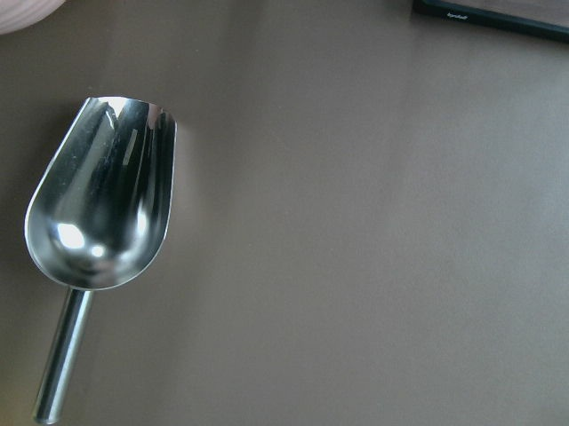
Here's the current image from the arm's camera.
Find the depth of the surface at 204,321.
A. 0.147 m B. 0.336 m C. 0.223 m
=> B.
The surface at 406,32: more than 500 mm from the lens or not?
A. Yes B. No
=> B.
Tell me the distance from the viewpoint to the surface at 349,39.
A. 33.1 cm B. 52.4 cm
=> A.
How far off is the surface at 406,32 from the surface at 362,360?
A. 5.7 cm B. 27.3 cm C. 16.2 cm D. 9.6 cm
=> B.
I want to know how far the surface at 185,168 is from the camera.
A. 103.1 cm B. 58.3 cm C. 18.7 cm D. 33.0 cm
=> D.
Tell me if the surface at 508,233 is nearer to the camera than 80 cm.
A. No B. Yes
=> B.
